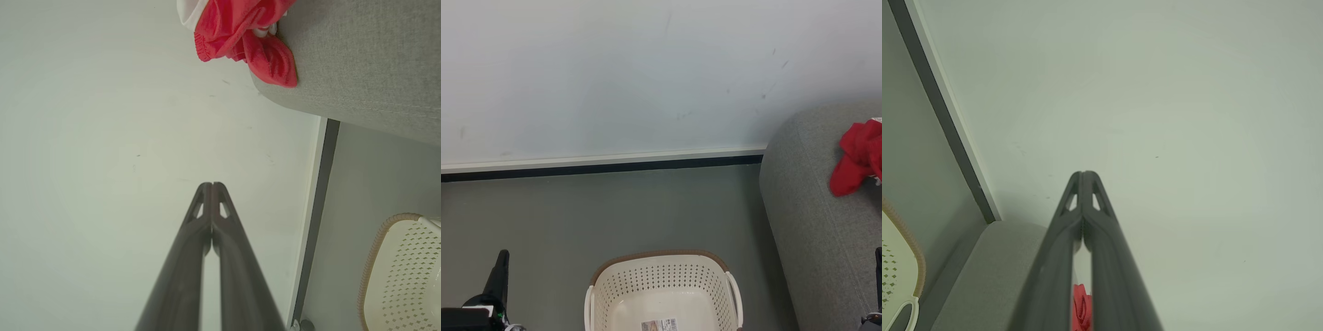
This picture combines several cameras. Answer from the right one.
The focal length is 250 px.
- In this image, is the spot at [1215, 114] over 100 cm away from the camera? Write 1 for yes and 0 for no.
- 0
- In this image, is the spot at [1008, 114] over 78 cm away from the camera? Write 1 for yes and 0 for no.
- 0
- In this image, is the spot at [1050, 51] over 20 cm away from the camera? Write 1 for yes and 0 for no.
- 1
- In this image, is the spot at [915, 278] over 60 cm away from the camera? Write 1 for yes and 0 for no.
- 0
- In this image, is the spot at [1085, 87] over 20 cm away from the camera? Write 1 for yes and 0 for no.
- 1
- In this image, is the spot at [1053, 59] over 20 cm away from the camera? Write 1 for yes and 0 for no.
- 1
